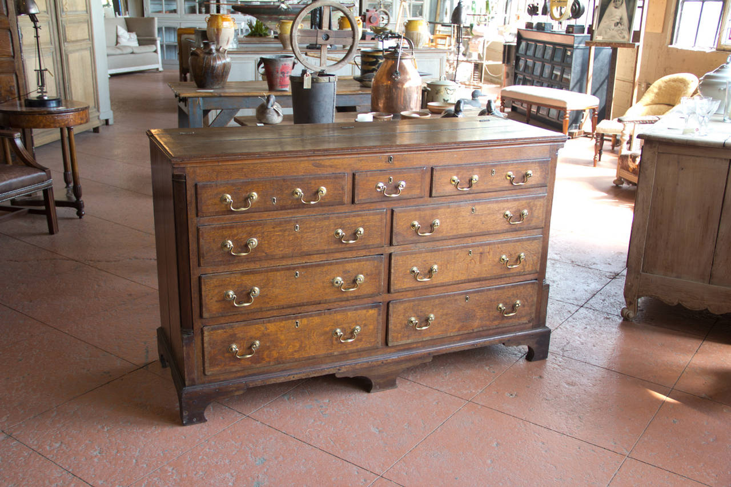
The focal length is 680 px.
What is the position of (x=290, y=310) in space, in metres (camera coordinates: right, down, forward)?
(-0.26, 0.23, 2.30)

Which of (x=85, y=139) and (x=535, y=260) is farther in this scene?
(x=85, y=139)

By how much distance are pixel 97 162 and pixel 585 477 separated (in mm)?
4907

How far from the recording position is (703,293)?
3031 mm

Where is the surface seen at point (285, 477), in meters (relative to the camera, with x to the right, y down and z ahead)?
(-0.24, 0.71, 2.05)

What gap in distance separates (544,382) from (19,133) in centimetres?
314

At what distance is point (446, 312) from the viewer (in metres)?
2.54

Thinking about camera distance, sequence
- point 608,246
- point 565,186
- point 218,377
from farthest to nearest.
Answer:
point 565,186 > point 608,246 > point 218,377

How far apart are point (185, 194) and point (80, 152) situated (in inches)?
179

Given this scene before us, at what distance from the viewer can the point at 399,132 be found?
2502mm

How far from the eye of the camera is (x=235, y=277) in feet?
7.16

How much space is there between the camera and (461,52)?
11.2 m

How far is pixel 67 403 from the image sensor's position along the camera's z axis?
2.38m

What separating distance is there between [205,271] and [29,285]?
5.38 feet

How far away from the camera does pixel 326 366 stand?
2406 millimetres

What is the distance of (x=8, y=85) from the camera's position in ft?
13.6

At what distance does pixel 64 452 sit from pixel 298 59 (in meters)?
1.69

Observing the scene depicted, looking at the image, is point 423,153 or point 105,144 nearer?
point 423,153

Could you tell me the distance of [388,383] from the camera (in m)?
2.54

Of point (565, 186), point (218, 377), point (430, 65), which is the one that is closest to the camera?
point (218, 377)

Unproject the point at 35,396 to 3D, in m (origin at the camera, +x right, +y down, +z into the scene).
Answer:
(-1.18, 0.55, 2.42)

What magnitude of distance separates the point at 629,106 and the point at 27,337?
6.05 metres
